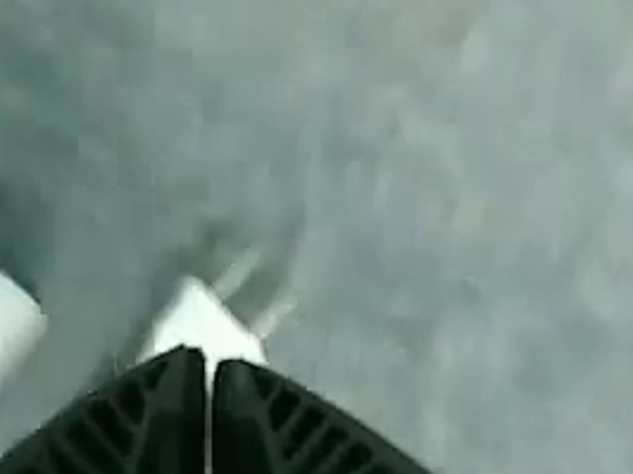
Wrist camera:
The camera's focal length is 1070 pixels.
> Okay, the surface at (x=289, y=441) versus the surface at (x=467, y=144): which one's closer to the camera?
the surface at (x=289, y=441)
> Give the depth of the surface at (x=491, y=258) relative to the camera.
0.252 m
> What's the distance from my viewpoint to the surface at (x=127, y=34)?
0.259 m
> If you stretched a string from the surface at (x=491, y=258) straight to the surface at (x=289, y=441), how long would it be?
0.146 m
